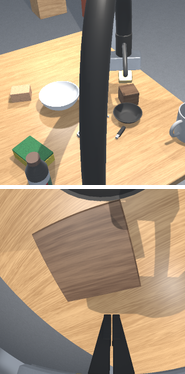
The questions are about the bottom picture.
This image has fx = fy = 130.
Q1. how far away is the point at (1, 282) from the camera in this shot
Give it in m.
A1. around 1.347 meters

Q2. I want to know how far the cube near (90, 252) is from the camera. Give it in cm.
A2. around 7.1 centimeters

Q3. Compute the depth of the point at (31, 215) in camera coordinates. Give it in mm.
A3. around 114 millimeters

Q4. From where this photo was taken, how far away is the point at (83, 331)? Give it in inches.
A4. around 8.1 inches

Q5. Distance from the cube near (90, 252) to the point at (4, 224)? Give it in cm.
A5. around 12.7 centimeters

